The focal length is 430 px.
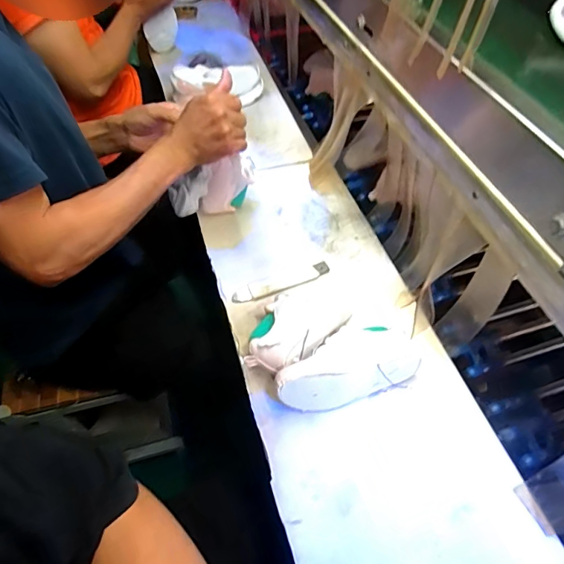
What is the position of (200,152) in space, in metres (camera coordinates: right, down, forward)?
(-0.119, -0.190, 0.623)

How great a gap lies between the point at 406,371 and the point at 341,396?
0.310ft

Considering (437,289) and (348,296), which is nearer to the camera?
(348,296)

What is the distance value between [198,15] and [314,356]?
1258mm

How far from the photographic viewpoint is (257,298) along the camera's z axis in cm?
67.3

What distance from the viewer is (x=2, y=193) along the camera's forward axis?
1.473 ft

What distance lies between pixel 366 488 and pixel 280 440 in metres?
0.117

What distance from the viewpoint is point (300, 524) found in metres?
0.486

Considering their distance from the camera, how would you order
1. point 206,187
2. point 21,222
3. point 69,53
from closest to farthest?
1. point 21,222
2. point 206,187
3. point 69,53

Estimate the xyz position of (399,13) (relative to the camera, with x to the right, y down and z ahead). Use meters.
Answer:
(0.160, -0.366, 0.581)

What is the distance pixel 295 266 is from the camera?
718 mm

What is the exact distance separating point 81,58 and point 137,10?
25.3 cm

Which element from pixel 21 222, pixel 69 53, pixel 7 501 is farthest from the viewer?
pixel 69 53

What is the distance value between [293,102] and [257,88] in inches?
4.91

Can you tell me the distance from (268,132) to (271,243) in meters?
0.342

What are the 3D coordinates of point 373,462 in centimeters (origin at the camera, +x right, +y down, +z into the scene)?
(11.3, 22.4, 53.0)

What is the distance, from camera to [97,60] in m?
0.930

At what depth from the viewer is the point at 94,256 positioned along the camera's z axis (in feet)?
1.788

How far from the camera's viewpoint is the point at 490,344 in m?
0.686

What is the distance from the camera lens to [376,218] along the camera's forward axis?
2.822 feet

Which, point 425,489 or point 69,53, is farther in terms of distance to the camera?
point 69,53

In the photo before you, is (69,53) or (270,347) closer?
(270,347)

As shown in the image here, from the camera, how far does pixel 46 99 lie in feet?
1.816
